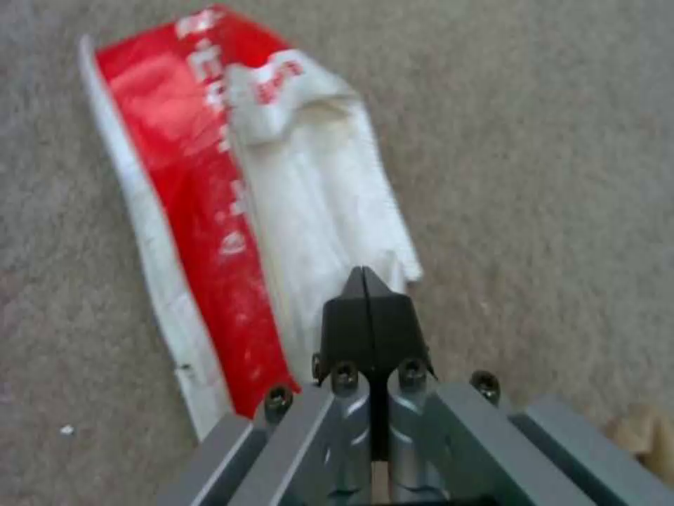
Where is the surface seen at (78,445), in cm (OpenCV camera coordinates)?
(-8.6, 4.9, 11.3)

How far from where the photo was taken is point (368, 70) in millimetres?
167

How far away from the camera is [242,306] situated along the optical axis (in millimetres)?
118

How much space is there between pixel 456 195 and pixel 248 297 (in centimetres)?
10.2

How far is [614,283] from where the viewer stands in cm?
17.2

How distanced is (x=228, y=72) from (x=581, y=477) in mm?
134

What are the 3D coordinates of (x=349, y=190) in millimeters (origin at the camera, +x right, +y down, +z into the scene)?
(5, -18, 143)

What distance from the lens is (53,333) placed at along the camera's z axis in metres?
0.119

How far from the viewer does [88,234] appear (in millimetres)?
127

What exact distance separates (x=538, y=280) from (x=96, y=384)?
185mm

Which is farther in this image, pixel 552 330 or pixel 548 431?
pixel 552 330

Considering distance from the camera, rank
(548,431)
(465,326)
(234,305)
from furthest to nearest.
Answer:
(465,326) → (234,305) → (548,431)

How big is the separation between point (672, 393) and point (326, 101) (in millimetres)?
194

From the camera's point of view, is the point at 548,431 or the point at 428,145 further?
the point at 428,145

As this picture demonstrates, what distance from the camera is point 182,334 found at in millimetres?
113

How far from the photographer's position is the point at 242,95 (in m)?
0.129

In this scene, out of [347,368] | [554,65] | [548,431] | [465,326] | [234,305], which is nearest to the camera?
[548,431]

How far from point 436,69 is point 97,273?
6.50 inches

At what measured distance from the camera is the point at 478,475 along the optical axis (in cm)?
6.6

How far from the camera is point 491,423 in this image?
0.227ft

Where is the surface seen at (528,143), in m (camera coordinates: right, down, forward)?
(0.099, -0.041, 0.178)

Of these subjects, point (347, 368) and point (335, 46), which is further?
point (335, 46)

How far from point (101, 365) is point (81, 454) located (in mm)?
21
